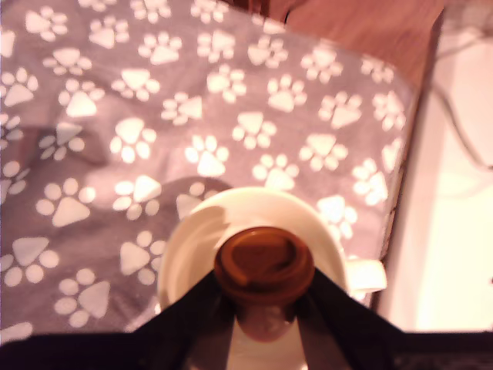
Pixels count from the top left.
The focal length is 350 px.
For the brown coffee capsule seen at x=264, y=267, the width is 3 cm.
By my estimate, the brown coffee capsule seen at x=264, y=267 is 10 cm from the camera.
